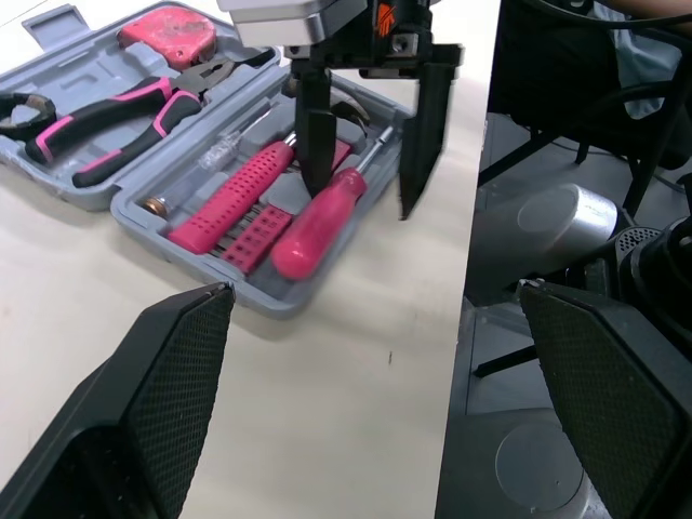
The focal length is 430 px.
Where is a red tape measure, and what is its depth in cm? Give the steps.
Location: (169, 27)
Edge pixels: (135, 19), (213, 52)
Size in the image = sqrt((213 - 135)**2 + (52 - 19)**2) = 85 px
Actual size ~ 6.2 cm
Distance = focal length * actual size / size in the image = 430 * 6.2 / 85 = 31.4 cm
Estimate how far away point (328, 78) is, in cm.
22.1
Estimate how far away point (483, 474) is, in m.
0.274
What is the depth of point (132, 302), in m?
0.218
